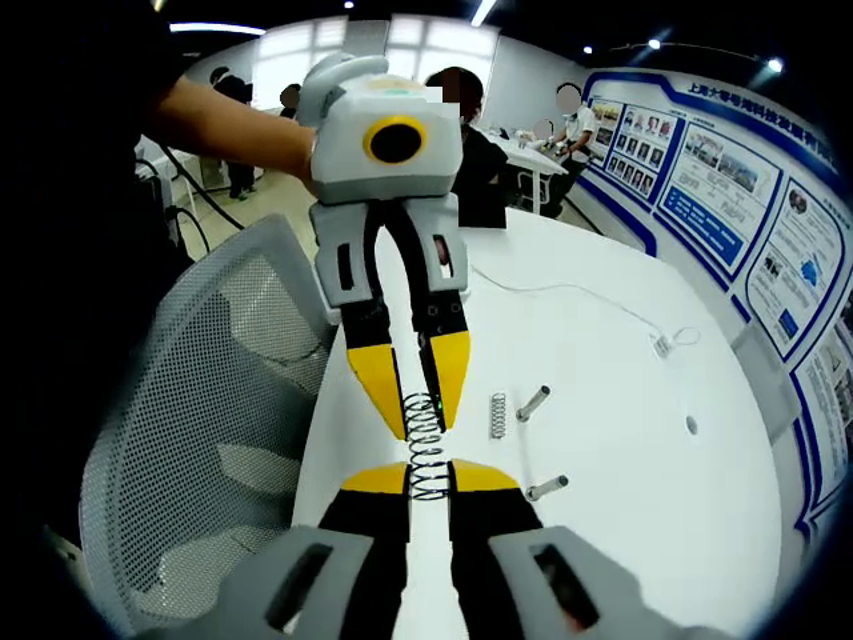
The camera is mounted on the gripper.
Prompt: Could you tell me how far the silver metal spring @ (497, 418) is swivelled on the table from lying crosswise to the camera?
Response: 83°

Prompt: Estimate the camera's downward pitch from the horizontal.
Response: 45°

